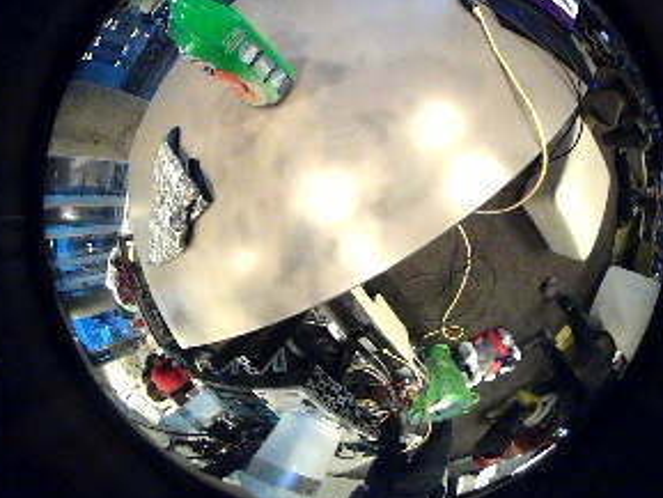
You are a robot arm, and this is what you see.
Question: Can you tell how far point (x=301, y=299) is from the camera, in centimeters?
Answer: 23.9 centimeters

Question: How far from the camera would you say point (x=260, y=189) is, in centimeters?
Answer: 22.1 centimeters

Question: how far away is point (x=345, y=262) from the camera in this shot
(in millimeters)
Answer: 207 millimeters

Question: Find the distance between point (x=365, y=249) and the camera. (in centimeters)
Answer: 19.6 centimeters

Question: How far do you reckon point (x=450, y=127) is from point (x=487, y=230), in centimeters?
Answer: 90.2 centimeters

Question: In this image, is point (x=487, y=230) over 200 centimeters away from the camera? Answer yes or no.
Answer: No

